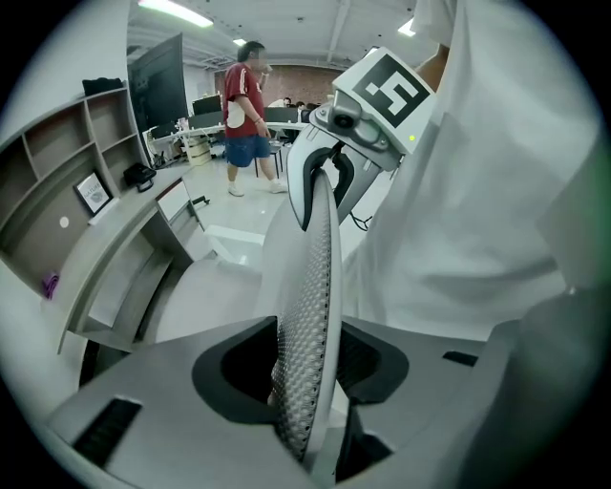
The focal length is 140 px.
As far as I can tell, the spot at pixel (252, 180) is 2.12m from the camera.
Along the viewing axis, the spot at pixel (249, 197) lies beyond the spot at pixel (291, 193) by 1.64m.
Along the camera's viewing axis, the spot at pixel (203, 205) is 1.61m out.
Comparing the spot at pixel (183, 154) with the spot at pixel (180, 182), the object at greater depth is the spot at pixel (183, 154).
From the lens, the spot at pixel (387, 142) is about 0.11m away.
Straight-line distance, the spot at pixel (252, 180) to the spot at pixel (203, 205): 0.87m.
